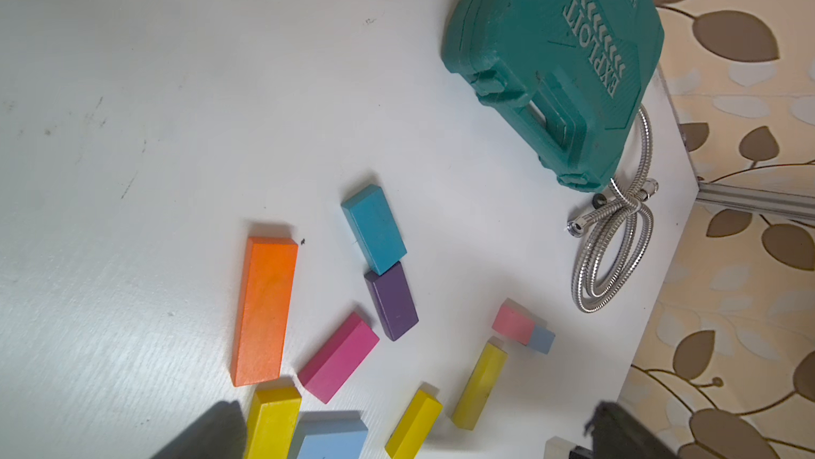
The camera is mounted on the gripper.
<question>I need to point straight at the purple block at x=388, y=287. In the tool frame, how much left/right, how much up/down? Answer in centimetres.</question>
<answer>2.4 centimeters to the left, 8.9 centimeters down.</answer>
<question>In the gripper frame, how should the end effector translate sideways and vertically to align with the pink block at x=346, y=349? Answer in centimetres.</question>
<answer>5.5 centimeters to the left, 11.9 centimeters down.</answer>
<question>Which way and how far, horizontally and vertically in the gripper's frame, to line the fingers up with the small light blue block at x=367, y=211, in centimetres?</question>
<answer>3.7 centimeters to the left, 2.5 centimeters down.</answer>
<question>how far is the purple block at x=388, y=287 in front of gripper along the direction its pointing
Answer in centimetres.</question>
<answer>About 17.2 centimeters.</answer>
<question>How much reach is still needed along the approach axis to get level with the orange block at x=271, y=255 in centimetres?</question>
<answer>About 12.7 centimeters.</answer>
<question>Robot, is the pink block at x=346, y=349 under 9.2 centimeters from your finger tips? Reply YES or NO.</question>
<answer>NO.</answer>
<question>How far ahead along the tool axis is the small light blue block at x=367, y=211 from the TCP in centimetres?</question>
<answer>About 17.2 centimeters.</answer>
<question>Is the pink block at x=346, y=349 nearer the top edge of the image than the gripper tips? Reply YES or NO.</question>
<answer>YES.</answer>
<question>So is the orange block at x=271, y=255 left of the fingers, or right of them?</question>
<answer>Left.</answer>
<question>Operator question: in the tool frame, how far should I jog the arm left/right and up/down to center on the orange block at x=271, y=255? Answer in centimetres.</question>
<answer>9.2 centimeters to the left, 3.2 centimeters down.</answer>
